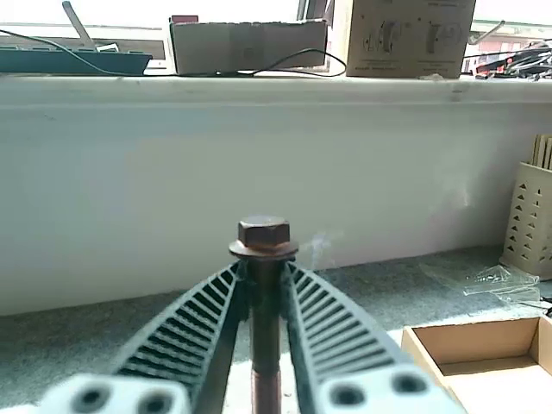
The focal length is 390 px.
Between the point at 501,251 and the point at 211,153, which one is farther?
the point at 501,251

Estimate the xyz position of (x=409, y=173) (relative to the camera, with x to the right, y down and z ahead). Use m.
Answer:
(0.196, -0.049, 0.571)

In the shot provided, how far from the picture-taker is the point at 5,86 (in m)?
0.389

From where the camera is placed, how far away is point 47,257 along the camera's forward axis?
46.0cm

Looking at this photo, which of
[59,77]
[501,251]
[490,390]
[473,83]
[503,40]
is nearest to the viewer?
[490,390]

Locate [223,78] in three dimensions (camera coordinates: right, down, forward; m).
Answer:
(-0.058, -0.143, 0.432)

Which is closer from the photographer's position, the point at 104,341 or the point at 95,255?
the point at 104,341

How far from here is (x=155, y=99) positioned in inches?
16.72

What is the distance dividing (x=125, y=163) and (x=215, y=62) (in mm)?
156

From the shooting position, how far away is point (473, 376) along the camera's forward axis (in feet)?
1.254

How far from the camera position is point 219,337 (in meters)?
0.097

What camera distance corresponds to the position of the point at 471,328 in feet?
1.275

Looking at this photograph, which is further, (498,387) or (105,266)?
(105,266)

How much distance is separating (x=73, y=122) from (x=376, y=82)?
35.8 cm

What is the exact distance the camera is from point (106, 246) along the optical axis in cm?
47.7

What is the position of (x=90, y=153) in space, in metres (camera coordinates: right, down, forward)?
(-0.207, -0.060, 0.438)

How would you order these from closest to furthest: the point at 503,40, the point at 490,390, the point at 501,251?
the point at 490,390 < the point at 501,251 < the point at 503,40

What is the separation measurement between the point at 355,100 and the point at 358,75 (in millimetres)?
52

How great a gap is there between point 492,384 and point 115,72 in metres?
0.506

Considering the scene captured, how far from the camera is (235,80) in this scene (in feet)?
1.424

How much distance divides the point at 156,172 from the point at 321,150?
0.213m

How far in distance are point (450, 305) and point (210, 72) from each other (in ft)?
1.362

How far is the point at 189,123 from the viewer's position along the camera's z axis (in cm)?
45.8
